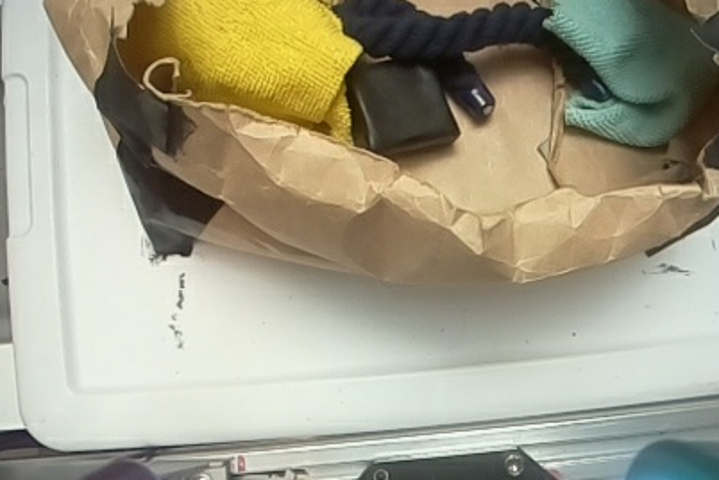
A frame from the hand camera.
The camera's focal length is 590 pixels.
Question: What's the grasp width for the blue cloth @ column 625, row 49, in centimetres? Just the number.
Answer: 7.9

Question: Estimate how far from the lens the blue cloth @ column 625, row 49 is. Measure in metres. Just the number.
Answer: 0.260

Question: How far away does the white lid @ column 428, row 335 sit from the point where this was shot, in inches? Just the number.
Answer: 10.8

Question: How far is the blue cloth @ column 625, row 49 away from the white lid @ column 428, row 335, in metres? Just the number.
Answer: 0.157

